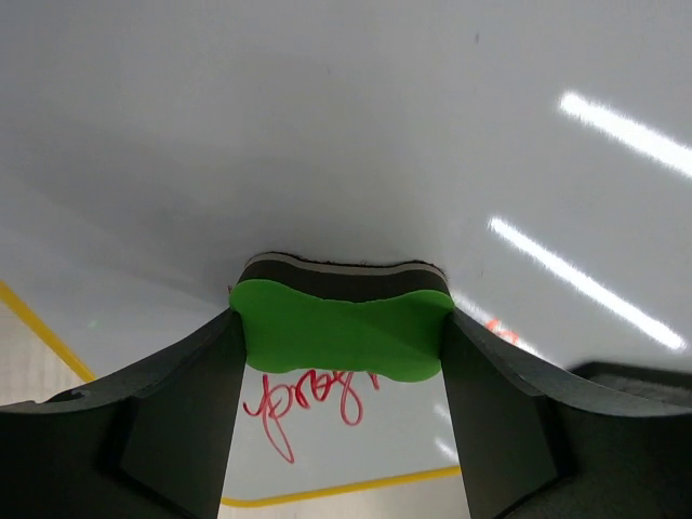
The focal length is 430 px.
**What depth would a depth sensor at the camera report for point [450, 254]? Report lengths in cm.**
15

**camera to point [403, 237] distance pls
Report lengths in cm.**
14

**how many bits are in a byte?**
8

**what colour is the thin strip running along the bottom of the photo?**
yellow

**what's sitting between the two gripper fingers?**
a green and black eraser

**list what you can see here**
A green and black eraser, dark gripper fingers, and a white glossy board with red handwriting and a yellow edge.

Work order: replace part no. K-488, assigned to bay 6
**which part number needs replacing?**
K-488

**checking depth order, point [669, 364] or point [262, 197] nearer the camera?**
point [262, 197]

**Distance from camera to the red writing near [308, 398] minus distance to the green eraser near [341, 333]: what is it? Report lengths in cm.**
5

